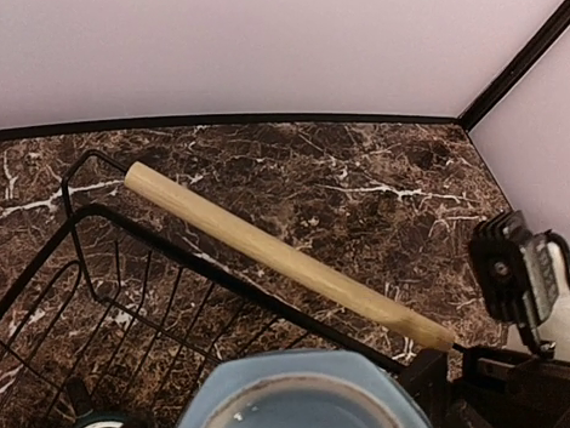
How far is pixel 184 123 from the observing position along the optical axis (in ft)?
1.79

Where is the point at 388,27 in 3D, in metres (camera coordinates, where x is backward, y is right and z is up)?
(-0.551, 0.150, 0.271)

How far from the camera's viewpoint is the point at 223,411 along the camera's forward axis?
0.08 meters

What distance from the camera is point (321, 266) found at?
10.34 inches

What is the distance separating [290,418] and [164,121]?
51.0cm

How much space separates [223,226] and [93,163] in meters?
0.29

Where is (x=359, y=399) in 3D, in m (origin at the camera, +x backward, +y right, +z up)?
(-0.082, 0.016, -0.040)

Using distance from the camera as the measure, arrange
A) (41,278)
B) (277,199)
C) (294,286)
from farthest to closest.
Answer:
(277,199), (294,286), (41,278)

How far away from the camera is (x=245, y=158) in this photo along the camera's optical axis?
0.55m

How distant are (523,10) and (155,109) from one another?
0.64 m

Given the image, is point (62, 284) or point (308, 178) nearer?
point (62, 284)

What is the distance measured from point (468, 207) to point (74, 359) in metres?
0.64

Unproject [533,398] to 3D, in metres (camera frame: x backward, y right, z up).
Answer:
(-0.164, 0.120, -0.090)

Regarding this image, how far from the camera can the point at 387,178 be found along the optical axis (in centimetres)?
63.5

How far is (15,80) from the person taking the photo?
0.40 metres

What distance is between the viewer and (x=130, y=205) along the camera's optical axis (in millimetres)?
453

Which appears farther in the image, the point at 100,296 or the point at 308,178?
the point at 308,178

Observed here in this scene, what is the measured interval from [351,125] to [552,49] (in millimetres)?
459

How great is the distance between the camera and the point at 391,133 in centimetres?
70.0

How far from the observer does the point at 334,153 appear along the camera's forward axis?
61.9 cm

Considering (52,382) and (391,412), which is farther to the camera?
(52,382)

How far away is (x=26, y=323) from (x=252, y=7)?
0.42 meters

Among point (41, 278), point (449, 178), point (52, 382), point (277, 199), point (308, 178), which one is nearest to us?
point (52, 382)
